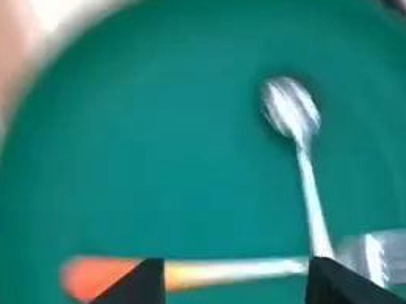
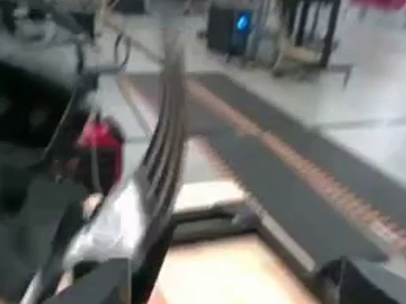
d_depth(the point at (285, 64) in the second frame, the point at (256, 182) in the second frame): 2504 millimeters
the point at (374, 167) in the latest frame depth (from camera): 3688 millimeters
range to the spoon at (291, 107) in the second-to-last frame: 295 millimeters
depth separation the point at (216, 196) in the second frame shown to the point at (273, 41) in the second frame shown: 4754 millimeters
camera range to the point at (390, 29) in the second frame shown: 6331 millimeters
